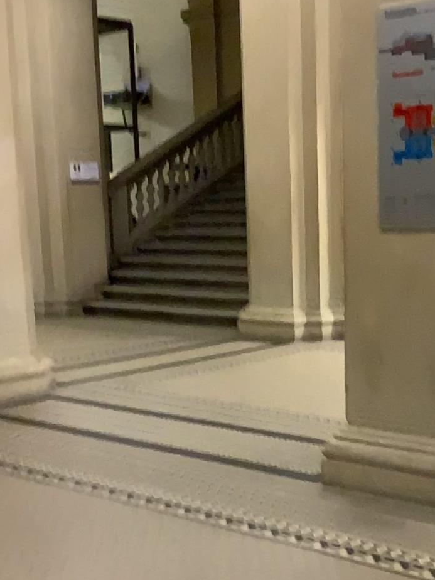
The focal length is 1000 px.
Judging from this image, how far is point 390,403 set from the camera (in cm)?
434

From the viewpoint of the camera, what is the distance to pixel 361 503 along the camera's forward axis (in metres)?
4.26

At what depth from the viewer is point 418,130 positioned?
4146mm

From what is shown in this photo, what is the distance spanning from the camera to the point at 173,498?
4.51 metres

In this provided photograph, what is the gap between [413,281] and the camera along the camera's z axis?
4.20 meters
